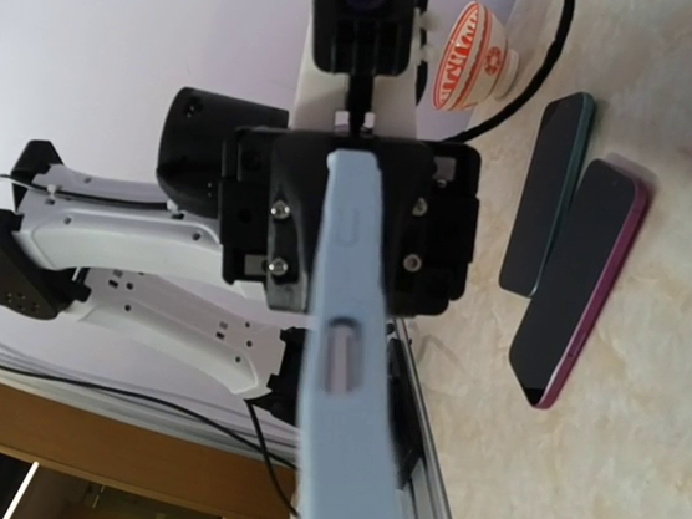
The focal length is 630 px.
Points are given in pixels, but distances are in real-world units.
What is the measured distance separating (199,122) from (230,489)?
1.570m

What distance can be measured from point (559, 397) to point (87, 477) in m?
1.618

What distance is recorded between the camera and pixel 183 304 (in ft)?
1.748

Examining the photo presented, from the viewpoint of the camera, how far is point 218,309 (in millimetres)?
556

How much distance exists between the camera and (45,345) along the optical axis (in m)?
0.846

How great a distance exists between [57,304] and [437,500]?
1.071 ft

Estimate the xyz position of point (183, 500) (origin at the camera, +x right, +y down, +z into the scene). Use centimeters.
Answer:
(-44.9, 67.0, 167.0)

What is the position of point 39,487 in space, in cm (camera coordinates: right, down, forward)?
(-286.0, 213.7, 540.5)

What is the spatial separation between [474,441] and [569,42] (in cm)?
32.2

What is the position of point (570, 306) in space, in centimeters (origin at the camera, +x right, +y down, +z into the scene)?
(12.9, 2.7, 35.4)

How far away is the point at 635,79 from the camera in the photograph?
366 millimetres

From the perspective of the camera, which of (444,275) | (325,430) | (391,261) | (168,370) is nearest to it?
(325,430)

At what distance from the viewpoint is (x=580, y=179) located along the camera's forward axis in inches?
15.92

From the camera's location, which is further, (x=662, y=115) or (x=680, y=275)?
(x=662, y=115)

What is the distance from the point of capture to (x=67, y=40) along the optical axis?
69.3cm

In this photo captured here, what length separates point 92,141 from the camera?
0.743 meters

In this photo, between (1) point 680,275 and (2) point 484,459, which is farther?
(2) point 484,459

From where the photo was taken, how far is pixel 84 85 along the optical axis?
2.346 ft

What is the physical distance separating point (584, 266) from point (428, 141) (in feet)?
0.517

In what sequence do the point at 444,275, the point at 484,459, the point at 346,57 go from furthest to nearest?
the point at 484,459
the point at 444,275
the point at 346,57

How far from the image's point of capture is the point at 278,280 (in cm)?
22.6

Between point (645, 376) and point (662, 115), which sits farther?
point (662, 115)

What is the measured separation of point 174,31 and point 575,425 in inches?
23.68
